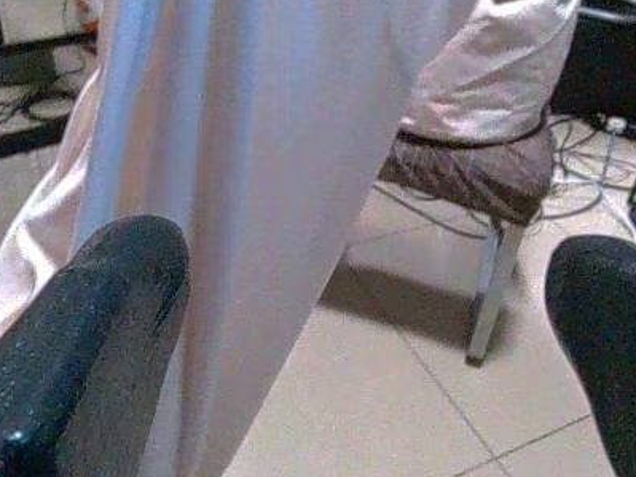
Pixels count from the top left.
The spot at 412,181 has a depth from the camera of 1.032 meters.
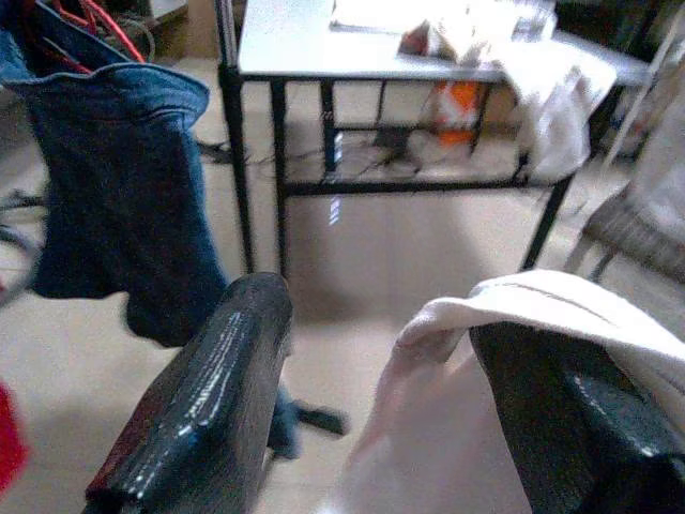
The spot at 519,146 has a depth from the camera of 0.792 meters.
